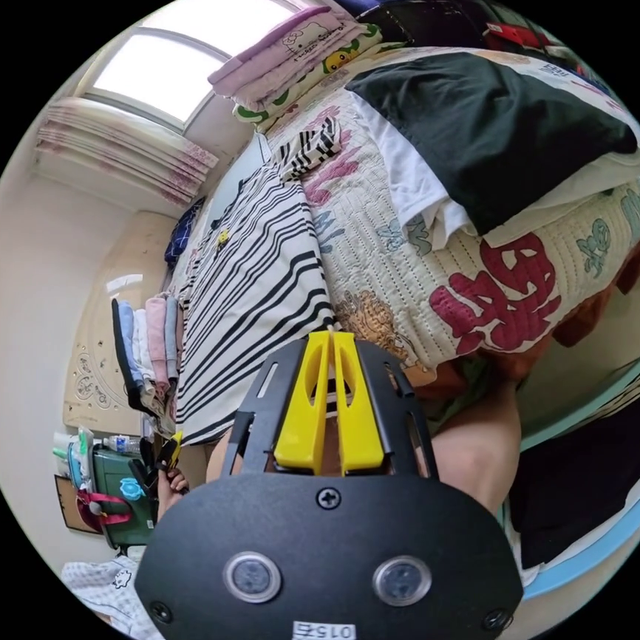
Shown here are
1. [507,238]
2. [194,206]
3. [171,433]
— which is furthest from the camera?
[194,206]

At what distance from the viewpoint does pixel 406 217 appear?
192 mm

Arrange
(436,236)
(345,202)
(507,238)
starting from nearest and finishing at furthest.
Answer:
(507,238)
(436,236)
(345,202)

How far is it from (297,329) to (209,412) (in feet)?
0.990

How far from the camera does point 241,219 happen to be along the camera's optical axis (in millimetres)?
558

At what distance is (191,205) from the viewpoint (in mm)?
1863

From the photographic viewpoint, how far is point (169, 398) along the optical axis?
2.292ft

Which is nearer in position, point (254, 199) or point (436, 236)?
point (436, 236)

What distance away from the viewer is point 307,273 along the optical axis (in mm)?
287

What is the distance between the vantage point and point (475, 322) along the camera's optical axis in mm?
172

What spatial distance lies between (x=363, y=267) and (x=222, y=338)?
1.058ft

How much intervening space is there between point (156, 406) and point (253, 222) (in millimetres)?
763

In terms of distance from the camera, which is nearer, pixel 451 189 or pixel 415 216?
pixel 451 189

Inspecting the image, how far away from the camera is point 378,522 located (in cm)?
3.4

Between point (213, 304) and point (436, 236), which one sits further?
point (213, 304)

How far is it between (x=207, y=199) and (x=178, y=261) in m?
0.730

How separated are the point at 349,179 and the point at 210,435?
56.6cm

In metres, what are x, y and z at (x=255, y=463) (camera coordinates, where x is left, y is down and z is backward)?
(0.021, 0.045, -0.054)

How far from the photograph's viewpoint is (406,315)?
0.209m

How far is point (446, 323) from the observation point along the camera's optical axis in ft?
0.617

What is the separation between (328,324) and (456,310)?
0.140 metres

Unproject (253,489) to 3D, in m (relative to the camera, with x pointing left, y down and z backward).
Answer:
(0.019, 0.045, -0.043)

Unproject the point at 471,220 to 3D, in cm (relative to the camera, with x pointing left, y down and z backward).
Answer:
(-12.6, -8.7, -13.8)
